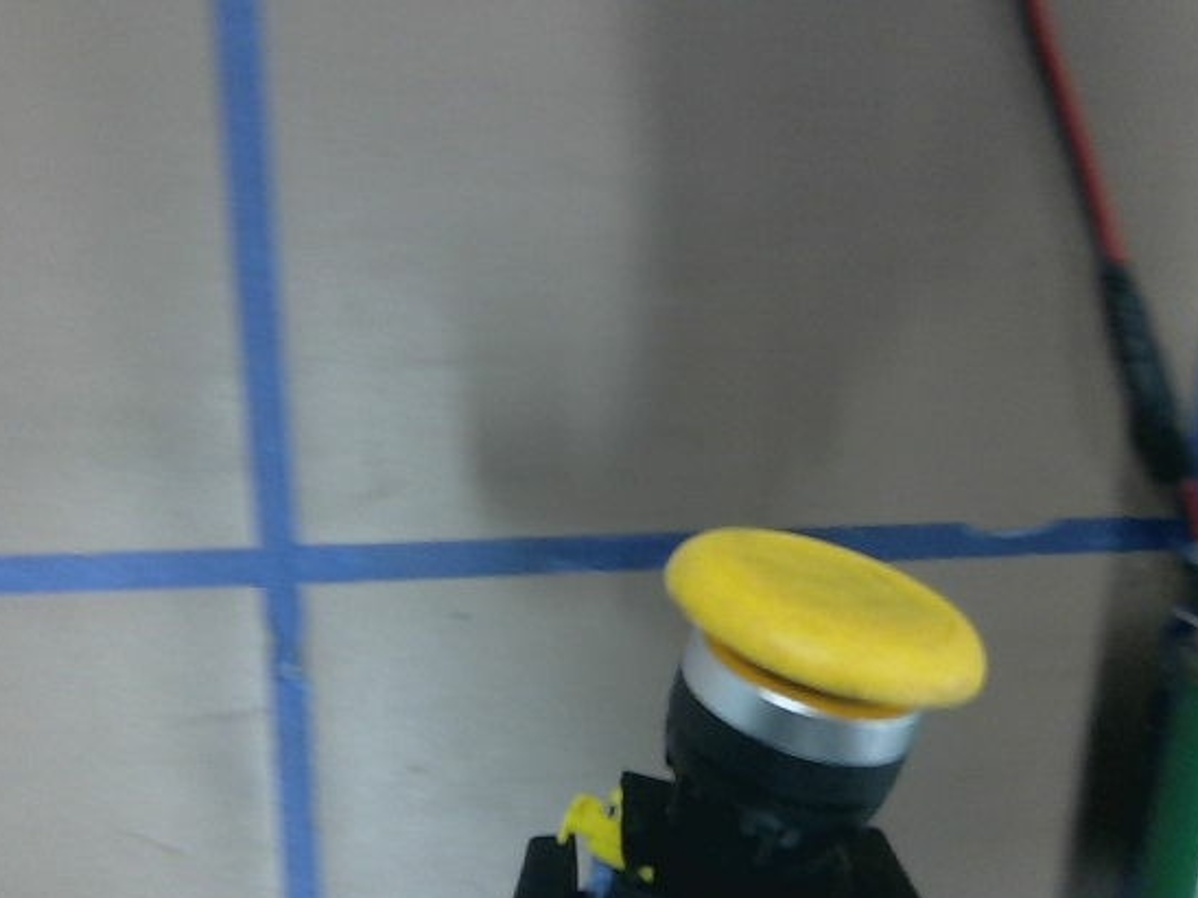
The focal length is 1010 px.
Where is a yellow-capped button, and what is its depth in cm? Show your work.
Pixel: (831, 621)
Opposite edges: (670, 564), (982, 673)
Size in the image = sqrt((982 - 670)^2 + (673 - 564)^2) = 330 px
Actual size: about 4.5 cm
Depth = focal length * actual size / size in the image = 1010 * 4.5 / 330 = 13.8 cm
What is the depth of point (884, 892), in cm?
13.4
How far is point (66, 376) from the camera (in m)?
0.237
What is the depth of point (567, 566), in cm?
26.0
